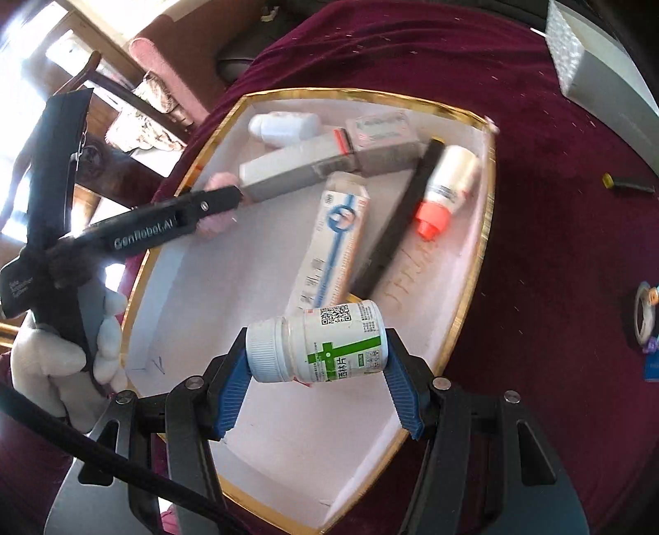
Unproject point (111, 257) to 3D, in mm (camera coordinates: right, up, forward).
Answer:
(-89, 6, 84)

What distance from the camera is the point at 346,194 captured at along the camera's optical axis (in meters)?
0.17

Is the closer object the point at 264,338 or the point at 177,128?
the point at 264,338

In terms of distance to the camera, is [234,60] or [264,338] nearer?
[264,338]

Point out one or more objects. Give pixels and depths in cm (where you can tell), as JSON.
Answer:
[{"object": "tape roll", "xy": [643, 317]}, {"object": "green cross", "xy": [330, 355], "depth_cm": 9.6}]

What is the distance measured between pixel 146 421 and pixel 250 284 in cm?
13.8

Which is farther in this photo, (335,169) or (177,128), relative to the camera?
(177,128)

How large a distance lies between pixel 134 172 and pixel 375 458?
2.232 feet

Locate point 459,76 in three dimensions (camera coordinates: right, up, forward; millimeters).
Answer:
(155, 211, 181)

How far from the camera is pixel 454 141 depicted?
0.499 feet

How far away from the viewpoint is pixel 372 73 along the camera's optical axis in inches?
8.36

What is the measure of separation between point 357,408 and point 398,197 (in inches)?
5.77

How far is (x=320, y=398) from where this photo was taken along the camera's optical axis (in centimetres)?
15.5

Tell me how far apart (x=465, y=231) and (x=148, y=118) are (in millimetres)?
692

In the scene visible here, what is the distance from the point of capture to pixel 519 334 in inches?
4.94

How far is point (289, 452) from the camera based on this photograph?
15.0 cm

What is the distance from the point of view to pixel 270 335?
10.1 centimetres

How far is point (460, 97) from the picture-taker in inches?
6.94
